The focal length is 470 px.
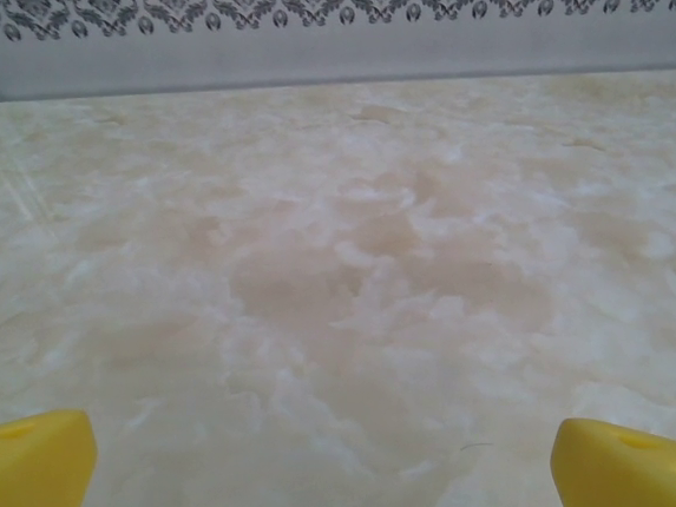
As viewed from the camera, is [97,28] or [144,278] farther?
[97,28]

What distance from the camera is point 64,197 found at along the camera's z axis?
307 millimetres

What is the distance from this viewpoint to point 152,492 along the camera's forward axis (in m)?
0.174

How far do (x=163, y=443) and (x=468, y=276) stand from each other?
0.172 meters

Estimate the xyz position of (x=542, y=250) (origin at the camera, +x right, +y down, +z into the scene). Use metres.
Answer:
(0.116, -0.002, 0.268)

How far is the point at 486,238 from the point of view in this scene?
0.275 metres

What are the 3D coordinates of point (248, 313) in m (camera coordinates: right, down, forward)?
(-0.046, 0.031, 0.236)

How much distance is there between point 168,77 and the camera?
1.442 ft

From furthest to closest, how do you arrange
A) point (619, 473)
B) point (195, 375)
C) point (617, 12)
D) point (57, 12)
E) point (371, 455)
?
point (617, 12), point (57, 12), point (195, 375), point (371, 455), point (619, 473)

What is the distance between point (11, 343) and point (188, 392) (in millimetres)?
100

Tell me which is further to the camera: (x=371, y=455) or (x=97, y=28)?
(x=97, y=28)

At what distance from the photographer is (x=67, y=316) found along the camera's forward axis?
9.24 inches

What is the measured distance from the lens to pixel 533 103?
39.1 cm

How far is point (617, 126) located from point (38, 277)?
0.414 metres

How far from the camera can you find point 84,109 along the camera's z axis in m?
0.395

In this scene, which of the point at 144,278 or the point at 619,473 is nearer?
the point at 619,473

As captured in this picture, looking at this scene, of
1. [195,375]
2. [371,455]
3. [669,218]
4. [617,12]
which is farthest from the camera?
[617,12]

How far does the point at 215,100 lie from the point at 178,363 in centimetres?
26.2

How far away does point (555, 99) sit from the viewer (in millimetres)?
396

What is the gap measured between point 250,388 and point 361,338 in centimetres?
5.8

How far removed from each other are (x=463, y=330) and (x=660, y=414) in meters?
0.087

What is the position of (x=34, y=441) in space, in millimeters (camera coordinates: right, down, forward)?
(-50, 31, 74)

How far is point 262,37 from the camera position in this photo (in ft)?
1.392
